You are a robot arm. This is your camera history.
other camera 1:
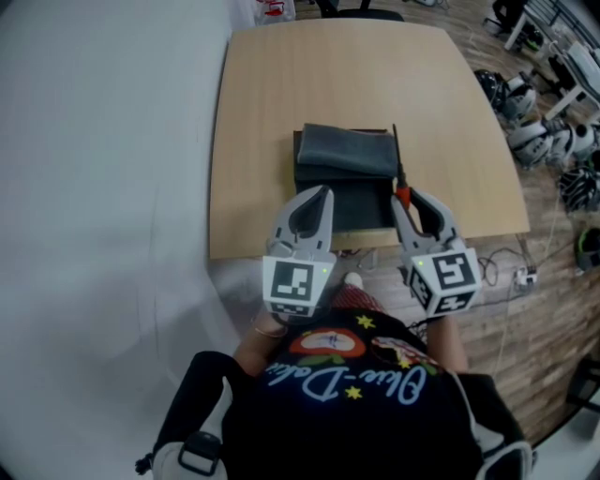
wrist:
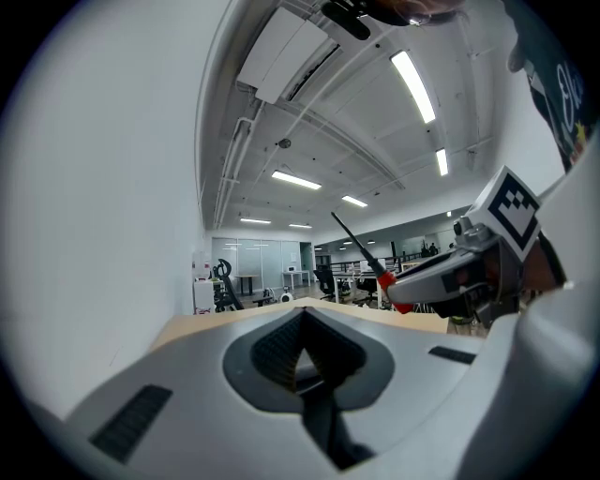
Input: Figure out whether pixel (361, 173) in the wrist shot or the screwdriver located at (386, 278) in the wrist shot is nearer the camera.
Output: screwdriver located at (386, 278) in the wrist shot
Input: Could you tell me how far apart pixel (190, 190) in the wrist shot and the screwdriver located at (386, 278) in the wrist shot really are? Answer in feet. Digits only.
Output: 6.1
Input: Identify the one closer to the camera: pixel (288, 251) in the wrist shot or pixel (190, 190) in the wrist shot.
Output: pixel (190, 190) in the wrist shot
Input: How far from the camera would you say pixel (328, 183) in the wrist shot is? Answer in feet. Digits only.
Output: 13.2
